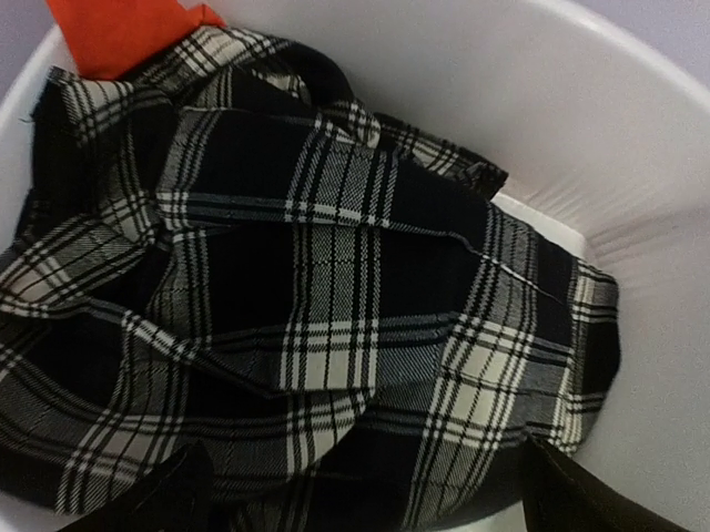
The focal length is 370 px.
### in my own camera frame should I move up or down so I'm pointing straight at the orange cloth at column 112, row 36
Up.

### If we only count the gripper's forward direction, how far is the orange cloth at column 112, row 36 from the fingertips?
4 inches.

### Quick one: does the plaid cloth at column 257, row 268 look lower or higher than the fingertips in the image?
The plaid cloth at column 257, row 268 is higher in the image.

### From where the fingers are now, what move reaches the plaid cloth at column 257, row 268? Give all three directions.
Left 2 inches; up 1 inch; forward 3 inches.

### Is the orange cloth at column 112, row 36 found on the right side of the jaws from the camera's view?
Nope.

